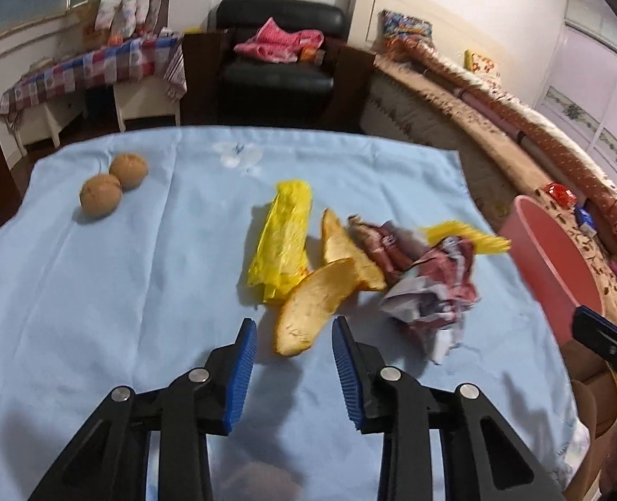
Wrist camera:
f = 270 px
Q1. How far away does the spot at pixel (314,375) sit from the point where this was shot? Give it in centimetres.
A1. 13.5

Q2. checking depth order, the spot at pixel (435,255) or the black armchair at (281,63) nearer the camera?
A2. spot at pixel (435,255)

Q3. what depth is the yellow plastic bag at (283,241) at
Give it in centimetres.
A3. 16.4

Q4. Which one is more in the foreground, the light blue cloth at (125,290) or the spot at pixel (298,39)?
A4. light blue cloth at (125,290)

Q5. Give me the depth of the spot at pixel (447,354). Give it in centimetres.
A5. 15.8

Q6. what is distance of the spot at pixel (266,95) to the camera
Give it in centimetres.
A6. 110.9

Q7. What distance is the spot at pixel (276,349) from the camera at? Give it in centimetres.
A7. 13.2

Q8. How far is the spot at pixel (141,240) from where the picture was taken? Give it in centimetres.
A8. 16.6

